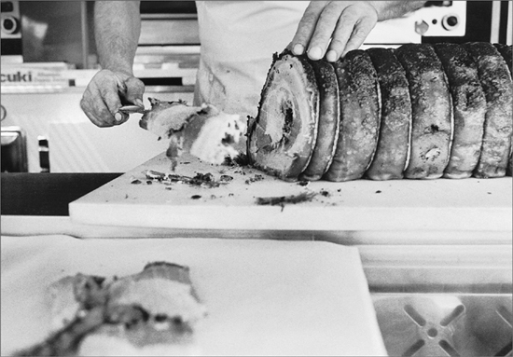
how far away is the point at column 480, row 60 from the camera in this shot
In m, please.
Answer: about 1.370 metres
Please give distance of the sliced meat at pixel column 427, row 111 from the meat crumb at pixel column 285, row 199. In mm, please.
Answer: about 305 millimetres
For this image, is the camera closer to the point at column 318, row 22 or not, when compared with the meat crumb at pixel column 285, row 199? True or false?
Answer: false
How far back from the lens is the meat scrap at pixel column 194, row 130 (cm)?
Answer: about 127.7 centimetres
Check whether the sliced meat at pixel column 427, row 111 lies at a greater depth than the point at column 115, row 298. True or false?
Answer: true
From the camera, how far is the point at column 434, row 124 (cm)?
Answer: about 132.6 centimetres
